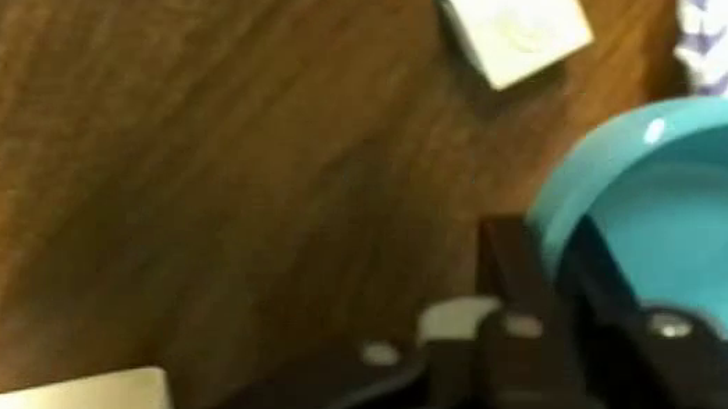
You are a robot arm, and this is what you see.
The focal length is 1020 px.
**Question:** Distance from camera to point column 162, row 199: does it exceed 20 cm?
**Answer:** yes

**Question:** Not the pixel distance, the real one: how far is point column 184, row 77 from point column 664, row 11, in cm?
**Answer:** approx. 15.0 cm

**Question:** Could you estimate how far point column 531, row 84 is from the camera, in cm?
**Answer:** approx. 31.9 cm

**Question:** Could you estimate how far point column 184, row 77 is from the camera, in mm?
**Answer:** approx. 300 mm

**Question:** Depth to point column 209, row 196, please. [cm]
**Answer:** approx. 31.4 cm

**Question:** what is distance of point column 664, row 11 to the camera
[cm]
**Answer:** approx. 31.8 cm

